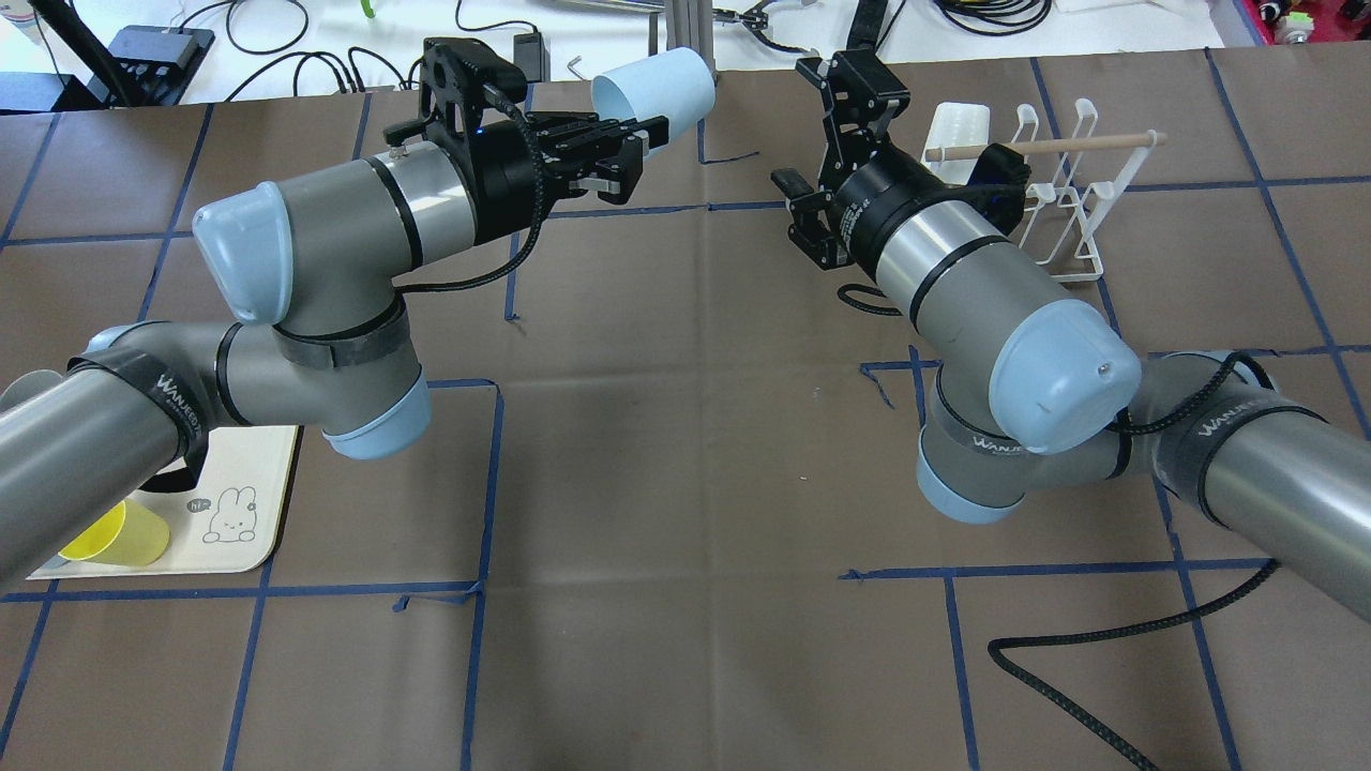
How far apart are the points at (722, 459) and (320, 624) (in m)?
0.462
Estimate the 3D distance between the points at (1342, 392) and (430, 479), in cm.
102.8
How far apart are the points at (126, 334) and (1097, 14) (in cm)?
136.6
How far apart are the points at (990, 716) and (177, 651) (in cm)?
82.9
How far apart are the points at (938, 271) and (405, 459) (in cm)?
65.3
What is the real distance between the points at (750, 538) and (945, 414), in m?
0.376
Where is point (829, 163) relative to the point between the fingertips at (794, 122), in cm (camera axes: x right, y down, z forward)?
1.6, 5.1, -6.4
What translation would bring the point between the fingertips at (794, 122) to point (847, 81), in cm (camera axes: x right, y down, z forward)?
2.4, 0.3, -8.8
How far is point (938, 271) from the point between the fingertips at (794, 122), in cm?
22.1
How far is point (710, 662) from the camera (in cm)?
75.3
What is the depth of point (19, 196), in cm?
105.7
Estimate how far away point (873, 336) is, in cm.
89.4
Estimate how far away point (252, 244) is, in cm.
41.6
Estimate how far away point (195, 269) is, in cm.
99.0
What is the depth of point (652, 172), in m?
1.010
